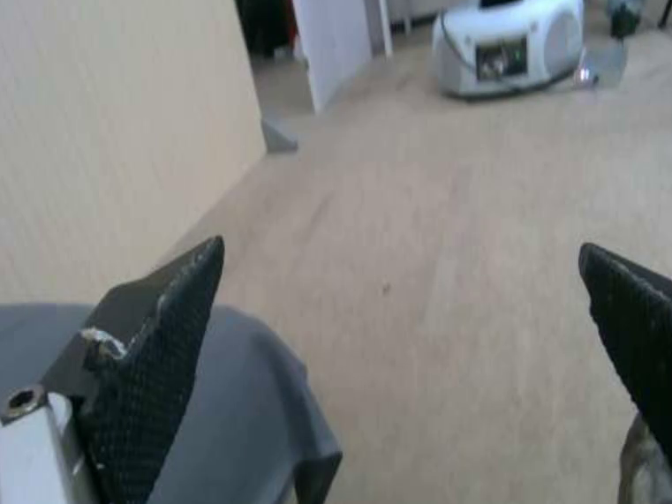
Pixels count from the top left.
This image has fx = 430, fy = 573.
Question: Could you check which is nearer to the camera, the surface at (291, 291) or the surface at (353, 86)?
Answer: the surface at (291, 291)

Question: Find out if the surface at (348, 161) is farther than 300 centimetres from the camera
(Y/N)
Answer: N

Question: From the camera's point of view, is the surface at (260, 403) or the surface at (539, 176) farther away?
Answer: the surface at (539, 176)

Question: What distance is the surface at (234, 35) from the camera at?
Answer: about 154.5 centimetres

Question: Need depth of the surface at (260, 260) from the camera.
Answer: about 112.0 centimetres

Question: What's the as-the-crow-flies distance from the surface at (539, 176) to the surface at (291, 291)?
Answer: about 65.6 centimetres

